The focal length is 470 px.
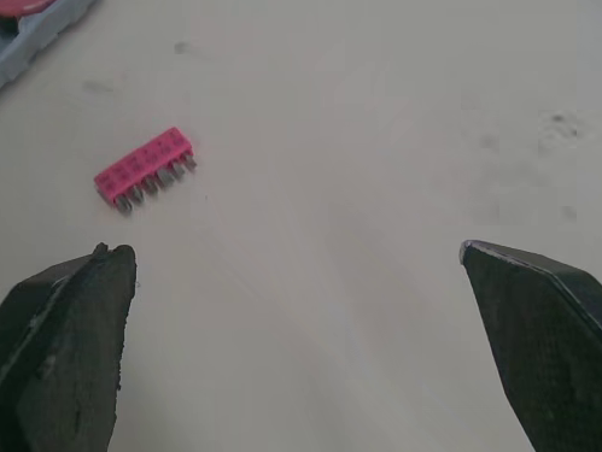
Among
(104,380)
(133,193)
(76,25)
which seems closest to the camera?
(104,380)

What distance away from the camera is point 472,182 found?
236 millimetres

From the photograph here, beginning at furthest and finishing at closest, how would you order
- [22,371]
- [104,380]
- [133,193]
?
[133,193] > [104,380] > [22,371]

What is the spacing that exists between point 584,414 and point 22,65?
285mm

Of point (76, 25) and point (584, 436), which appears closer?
point (584, 436)

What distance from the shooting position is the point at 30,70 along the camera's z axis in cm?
25.3

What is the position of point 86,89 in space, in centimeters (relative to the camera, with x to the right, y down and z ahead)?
(-11.8, -7.5, 24.9)

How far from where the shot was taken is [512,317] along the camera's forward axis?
8.4 centimetres

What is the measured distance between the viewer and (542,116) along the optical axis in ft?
0.84

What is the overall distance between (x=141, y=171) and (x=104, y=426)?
0.16 m

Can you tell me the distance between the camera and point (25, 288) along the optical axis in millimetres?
66

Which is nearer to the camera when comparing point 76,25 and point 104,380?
point 104,380

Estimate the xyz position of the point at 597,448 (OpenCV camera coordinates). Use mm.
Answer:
(39, 29, 65)

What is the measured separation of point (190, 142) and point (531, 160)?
17.1 centimetres

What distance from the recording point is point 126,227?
0.21 meters

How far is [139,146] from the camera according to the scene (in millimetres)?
234

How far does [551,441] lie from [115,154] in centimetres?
21.5

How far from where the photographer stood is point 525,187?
0.779 feet

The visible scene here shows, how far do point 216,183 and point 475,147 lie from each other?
133 mm

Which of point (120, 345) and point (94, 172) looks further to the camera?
point (94, 172)

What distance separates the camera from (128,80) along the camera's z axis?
0.25 meters

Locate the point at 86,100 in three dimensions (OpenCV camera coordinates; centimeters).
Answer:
(-11.6, -6.8, 24.6)
